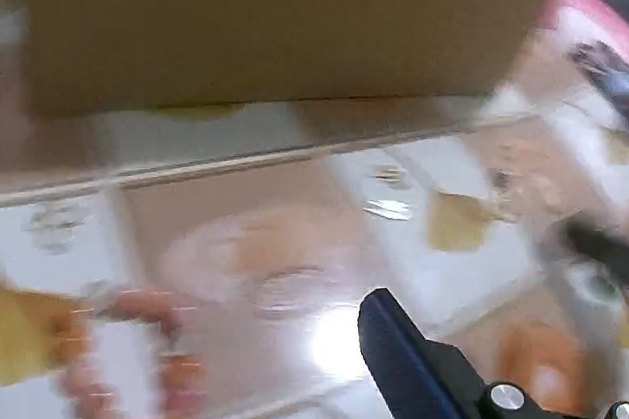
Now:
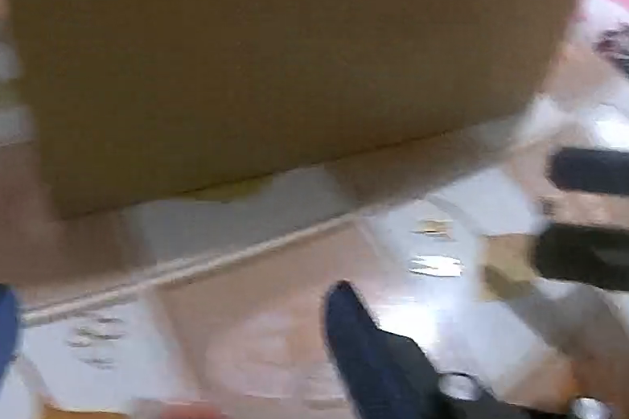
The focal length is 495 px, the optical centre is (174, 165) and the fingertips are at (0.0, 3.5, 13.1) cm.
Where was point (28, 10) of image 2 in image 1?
out of view
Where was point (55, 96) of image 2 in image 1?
out of view
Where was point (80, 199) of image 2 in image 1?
[57, 97]
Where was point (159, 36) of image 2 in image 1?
out of view
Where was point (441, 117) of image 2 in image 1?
[408, 83]
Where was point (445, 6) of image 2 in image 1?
out of view
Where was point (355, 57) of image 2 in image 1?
[339, 6]
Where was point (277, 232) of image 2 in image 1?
[239, 154]
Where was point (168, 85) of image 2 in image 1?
out of view
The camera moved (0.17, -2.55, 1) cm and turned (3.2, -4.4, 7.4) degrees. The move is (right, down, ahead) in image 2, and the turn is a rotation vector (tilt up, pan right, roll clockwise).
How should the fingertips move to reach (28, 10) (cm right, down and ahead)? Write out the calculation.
In image 1: out of view, so can't triangulate
Depth by eye ≈ 13.5 cm
Right of the camera ≈ -4.3 cm
Down from the camera ≈ -4.5 cm
Offset = (right, down, depth) − fingertips = (-4.3, -4.5, 13.5) − (0.0, 3.5, 13.1) = (-4.3, -8.0, 0.4) cm
Between the fingers? no
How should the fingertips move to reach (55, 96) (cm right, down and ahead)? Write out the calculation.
In image 1: out of view, so can't triangulate
Depth by eye ≈ 15.9 cm
Right of the camera = (x − centre x) × depth ÷ focal length = (55 − 174) × 15.9 ÷ 495 = -3.8 cm
Down from the camera = (y − centre y) × depth ÷ focal length = (96 − 165) × 15.9 ÷ 495 = -2.2 cm
Offset = (right, down, depth) − fingertips = (-3.8, -2.2, 15.9) − (0.0, 3.5, 13.1) = (-3.8, -5.7, 2.8) cm
Between the fingers? no
